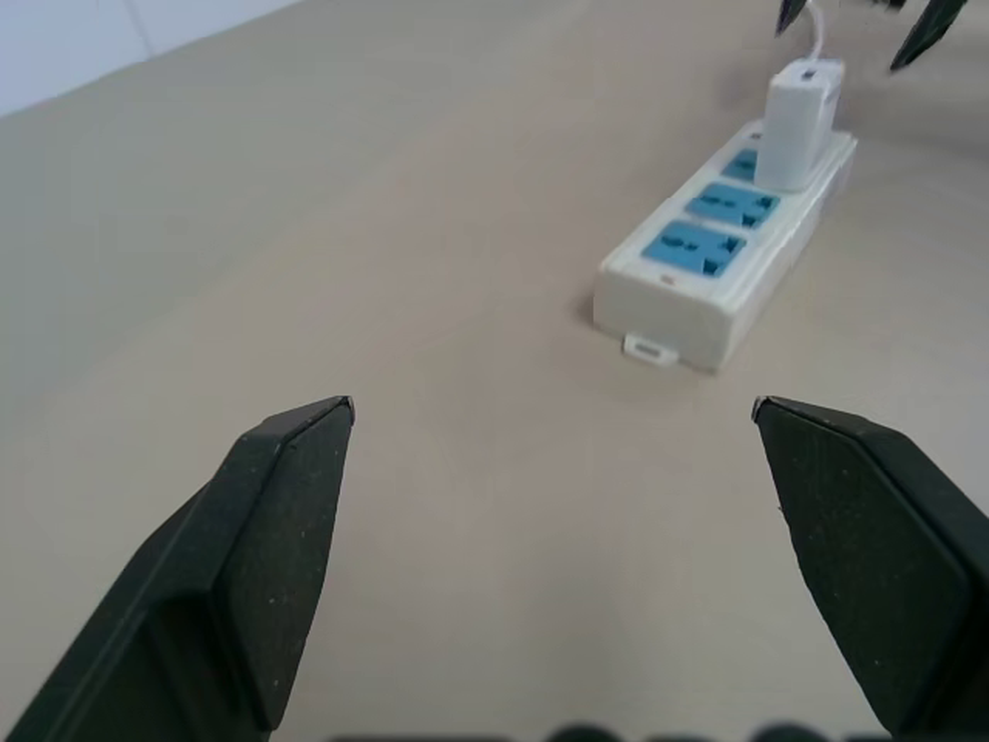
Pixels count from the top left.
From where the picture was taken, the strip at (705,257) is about 9.8 inches away.
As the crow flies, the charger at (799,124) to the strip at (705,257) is 3.2 inches.
